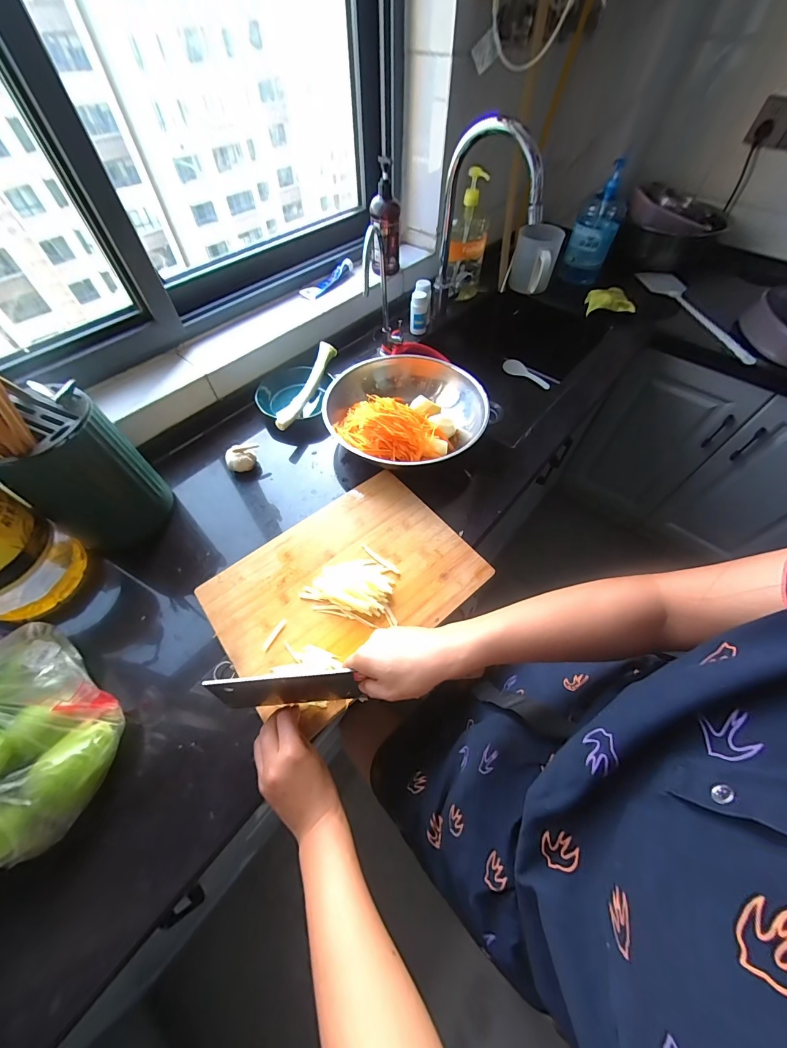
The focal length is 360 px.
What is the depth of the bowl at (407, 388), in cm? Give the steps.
Opposite edges: (321, 411), (490, 411)
Physical span across the line of sight ≈ 32.9 cm
Apparent span = 490 − 321 = 169 px
Distance = focal length × physical span ÷ apparent span = 360 × 32.9 ÷ 169 = 70.1 cm
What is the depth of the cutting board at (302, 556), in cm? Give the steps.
Opposite edges: (230, 660), (447, 524)
Physical span across the line of sight ≈ 38.4 cm
Apparent span = √((447 − 230)² + (660 − 524)²) = 256 px
Distance = focal length × physical span ÷ apparent span = 360 × 38.4 ÷ 256 = 54.0 cm
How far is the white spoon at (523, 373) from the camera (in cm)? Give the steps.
Opposite edges: (502, 364), (550, 384)
Physical span across the line of sight ≈ 17.1 cm
Apparent span = √((550 − 502)² + (384 − 364)²) = 52 px
Distance = focal length × physical span ÷ apparent span = 360 × 17.1 ÷ 52 = 118.4 cm
